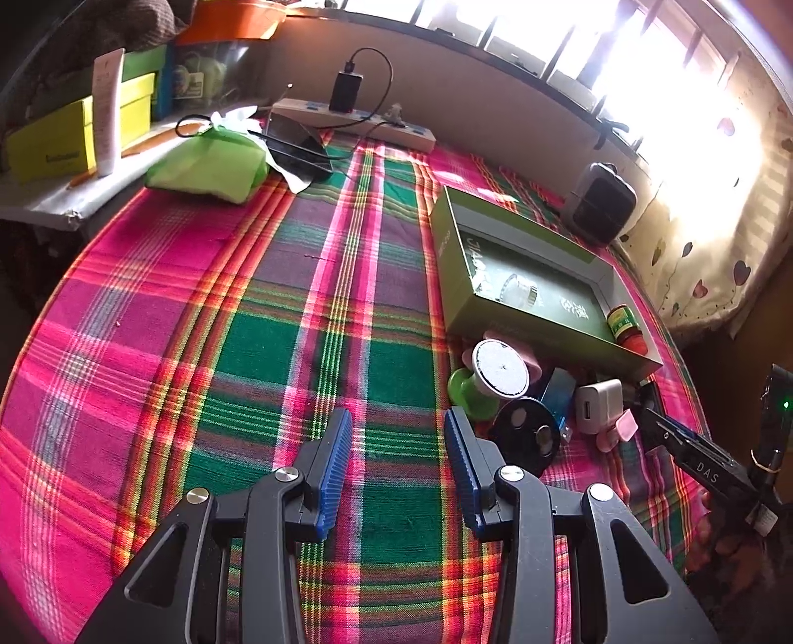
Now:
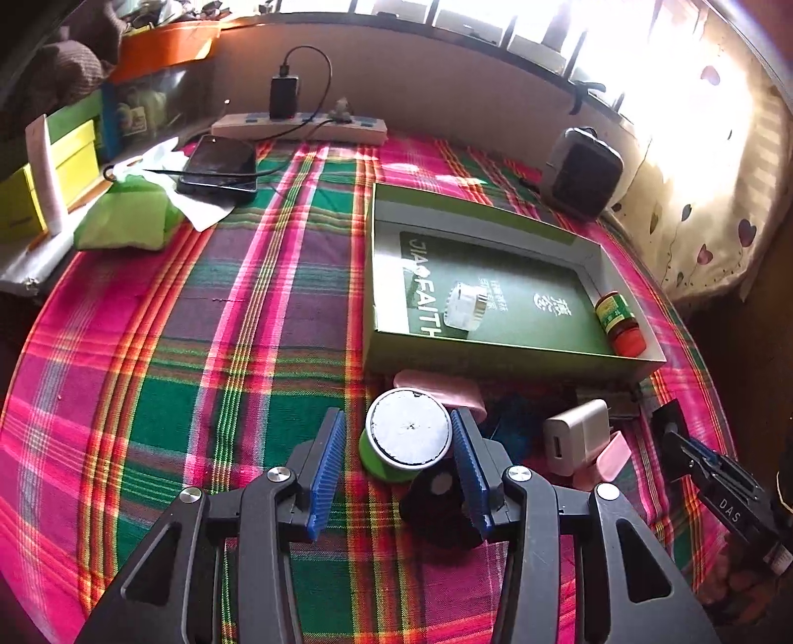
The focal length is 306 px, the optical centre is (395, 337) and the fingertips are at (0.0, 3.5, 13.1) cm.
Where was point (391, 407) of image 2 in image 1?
[489, 351]
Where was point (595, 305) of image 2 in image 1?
[607, 315]
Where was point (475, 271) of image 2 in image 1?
[517, 271]
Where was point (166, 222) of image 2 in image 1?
[255, 178]
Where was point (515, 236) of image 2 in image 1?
[546, 249]
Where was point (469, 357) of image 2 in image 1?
[529, 330]
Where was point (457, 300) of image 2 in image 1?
[516, 288]
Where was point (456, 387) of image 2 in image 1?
[522, 349]
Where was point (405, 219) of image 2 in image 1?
[462, 220]
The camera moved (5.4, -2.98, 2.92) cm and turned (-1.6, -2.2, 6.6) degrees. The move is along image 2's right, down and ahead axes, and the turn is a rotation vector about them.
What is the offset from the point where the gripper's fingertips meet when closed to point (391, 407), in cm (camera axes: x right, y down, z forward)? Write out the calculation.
Match in image 1: (489, 351)
Lens distortion: small
With the camera's turn undone = (489, 351) rotated by (1.6, 2.2, -6.6) degrees = (502, 331)
Disparity in x = 502 - 391 = 111 px
Pixels from centre = 502 - 395 = 107 px
Depth = (focal length × move right - pixels from centre × move ahead) / disparity = (306 × 5.4 - 107 × 2.92) / 111 = (1652.4 - 312.44) / 111 = 1339.96 / 111 = 12.1 cm
Right of the camera = (x - centre x) × depth / focal length = (391 - 395) × 12.1 / 306 = -0.2 cm
Down from the camera = (y - centre y) × depth / focal length = (407 - 337) × 12.1 / 306 = 2.8 cm
Offset = (right, down, depth) - fingertips = (-0.2, 2.8, 12.1) - (0.0, 3.5, 13.1) = (-0.2, -0.7, -1.0) cm
Between the fingers? yes
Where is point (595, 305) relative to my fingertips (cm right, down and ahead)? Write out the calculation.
Match in image 1: (607, 315)
Lens distortion: too large to triangulate
Depth by eye ≈ 23.6 cm
Right of the camera ≈ 18.4 cm
Down from the camera ≈ -2.9 cm
Offset = (right, down, depth) - fingertips = (18.4, -2.9, 23.6) - (0.0, 3.5, 13.1) = (18.4, -6.4, 10.5) cm
Between the fingers? no
